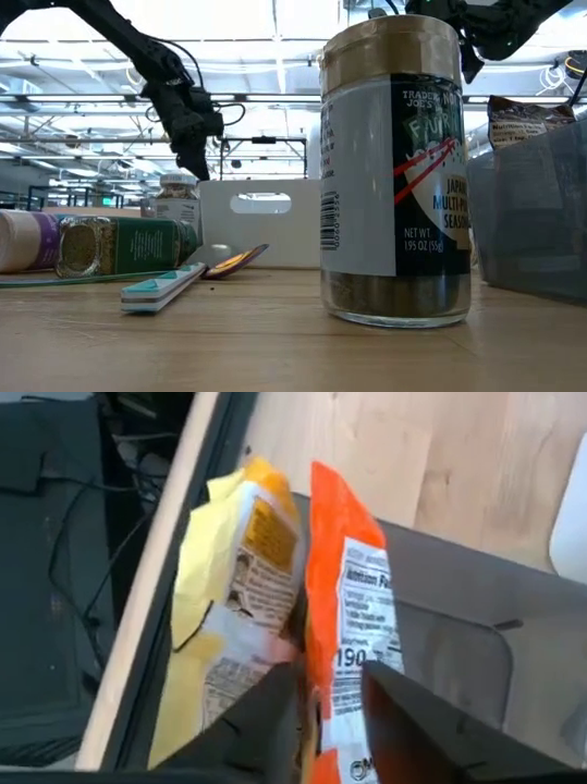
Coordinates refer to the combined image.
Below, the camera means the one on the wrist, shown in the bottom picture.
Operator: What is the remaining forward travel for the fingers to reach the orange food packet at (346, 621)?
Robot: 2.0 cm along the approach axis.
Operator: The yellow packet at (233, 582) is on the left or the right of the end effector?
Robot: Should be left.
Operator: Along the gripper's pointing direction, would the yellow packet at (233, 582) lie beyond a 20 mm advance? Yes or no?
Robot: No.
